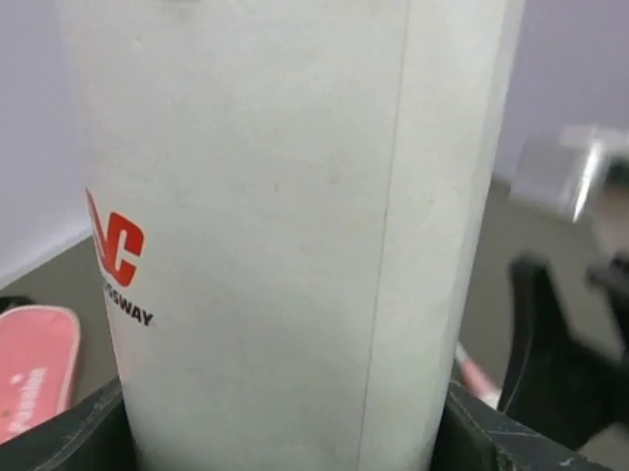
I need to know whether the white tube located at column 293, row 105 is less than 0.2 m from the hand's fingertips.
=> yep
